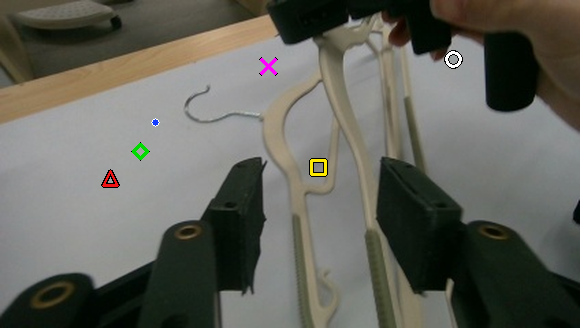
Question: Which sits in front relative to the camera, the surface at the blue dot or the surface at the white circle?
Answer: the surface at the blue dot

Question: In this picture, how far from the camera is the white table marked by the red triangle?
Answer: 234 mm

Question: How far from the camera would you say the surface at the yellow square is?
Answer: 250 mm

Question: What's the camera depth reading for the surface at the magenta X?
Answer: 342 mm

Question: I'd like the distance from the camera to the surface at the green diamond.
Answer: 253 mm

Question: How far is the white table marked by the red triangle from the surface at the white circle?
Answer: 400 mm

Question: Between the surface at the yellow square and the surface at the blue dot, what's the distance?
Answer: 157 mm

